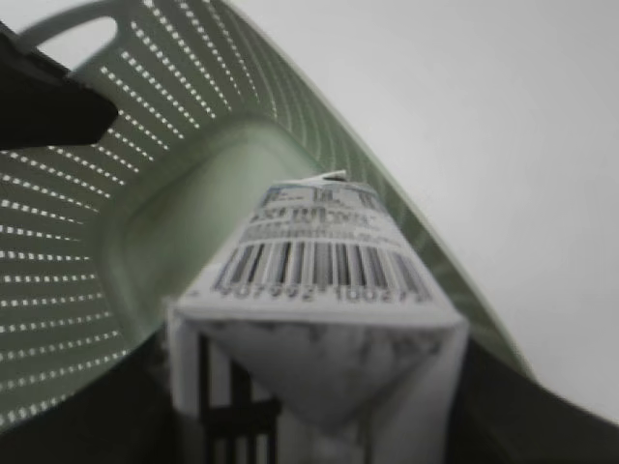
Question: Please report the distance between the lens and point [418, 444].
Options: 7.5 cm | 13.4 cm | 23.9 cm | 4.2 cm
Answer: 7.5 cm

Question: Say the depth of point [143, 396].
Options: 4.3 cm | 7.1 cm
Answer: 7.1 cm

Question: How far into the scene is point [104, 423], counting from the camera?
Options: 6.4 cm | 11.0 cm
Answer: 6.4 cm

